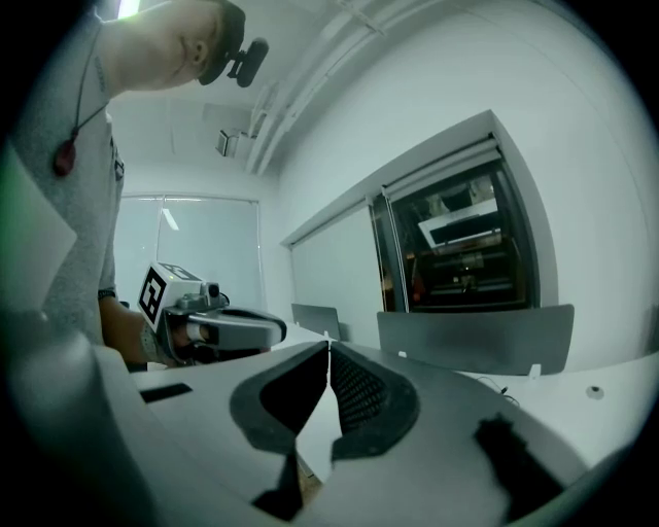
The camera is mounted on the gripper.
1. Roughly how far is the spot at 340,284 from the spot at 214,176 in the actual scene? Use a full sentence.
In the real scene, the spot at 340,284 and the spot at 214,176 are separated by 2.05 meters, point to point.
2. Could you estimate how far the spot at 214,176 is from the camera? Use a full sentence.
The image puts the spot at 214,176 at a depth of 1.54 meters.
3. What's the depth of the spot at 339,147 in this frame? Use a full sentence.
In camera coordinates, the spot at 339,147 has a depth of 1.02 meters.
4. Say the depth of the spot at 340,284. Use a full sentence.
The spot at 340,284 is at a depth of 1.28 meters.
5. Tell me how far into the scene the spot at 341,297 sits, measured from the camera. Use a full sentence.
The image puts the spot at 341,297 at a depth of 1.27 meters.
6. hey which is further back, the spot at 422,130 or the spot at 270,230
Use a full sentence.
In terms of distance to the camera, between the spot at 422,130 and the spot at 270,230 the larger belongs to the spot at 270,230.
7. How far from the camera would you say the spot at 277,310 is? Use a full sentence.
Measured from the camera, the spot at 277,310 is 1.78 meters away.
